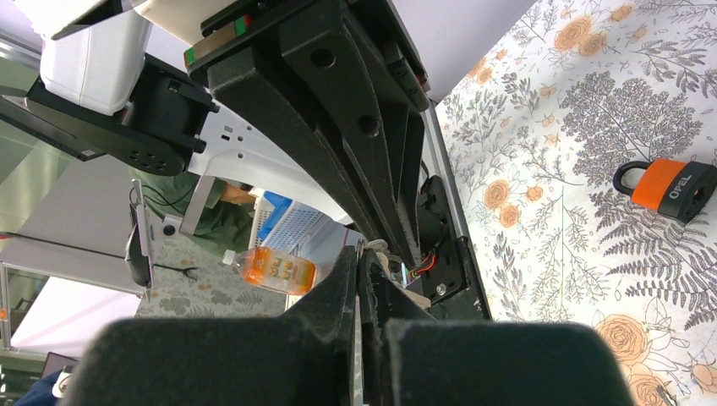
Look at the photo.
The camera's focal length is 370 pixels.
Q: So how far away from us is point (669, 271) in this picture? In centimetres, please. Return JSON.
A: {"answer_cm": 28.4}
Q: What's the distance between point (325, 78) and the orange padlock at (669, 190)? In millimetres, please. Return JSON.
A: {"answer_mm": 301}
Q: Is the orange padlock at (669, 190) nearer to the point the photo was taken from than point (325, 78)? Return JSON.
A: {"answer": false}
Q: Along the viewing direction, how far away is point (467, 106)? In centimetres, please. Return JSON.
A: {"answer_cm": 58.4}
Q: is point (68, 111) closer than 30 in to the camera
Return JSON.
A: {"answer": true}
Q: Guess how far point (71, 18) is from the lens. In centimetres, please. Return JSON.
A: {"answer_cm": 23.1}
